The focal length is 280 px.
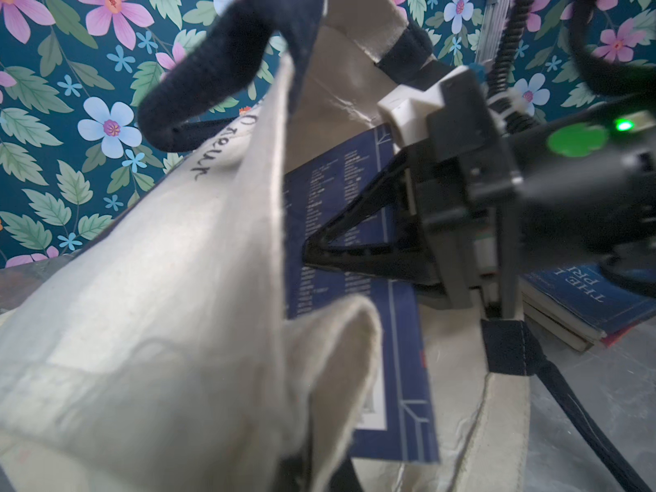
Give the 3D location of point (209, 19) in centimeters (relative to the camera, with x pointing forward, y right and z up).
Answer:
(45.0, -19.6, 35.0)

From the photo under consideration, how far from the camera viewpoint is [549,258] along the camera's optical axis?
105mm

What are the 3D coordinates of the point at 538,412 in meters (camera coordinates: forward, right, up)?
(0.234, 0.175, -0.130)

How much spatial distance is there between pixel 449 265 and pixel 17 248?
67.1 centimetres

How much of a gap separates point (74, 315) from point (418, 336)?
115 millimetres

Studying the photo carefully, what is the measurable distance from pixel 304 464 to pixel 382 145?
150 millimetres

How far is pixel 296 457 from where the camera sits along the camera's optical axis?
0.065 meters

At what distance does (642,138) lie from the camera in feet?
0.294

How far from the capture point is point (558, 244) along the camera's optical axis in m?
0.101

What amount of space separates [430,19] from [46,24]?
26.60 inches

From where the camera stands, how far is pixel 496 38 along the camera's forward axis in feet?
2.150

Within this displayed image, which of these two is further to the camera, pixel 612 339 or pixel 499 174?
pixel 612 339

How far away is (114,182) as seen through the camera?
47.7 cm

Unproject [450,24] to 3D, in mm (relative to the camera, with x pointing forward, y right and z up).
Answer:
(631, 274, 466)

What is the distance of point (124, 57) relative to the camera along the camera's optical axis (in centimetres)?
41.9

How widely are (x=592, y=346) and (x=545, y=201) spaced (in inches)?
11.53

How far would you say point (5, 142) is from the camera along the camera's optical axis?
394mm

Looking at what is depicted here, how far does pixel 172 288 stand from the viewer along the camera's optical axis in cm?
7.6

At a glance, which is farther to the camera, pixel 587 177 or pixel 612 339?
pixel 612 339

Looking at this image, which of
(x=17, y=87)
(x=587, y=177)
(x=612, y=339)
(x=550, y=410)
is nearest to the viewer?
(x=587, y=177)

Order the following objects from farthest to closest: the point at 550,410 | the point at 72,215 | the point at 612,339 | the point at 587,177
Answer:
the point at 72,215 → the point at 612,339 → the point at 550,410 → the point at 587,177

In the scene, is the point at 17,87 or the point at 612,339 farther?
the point at 17,87
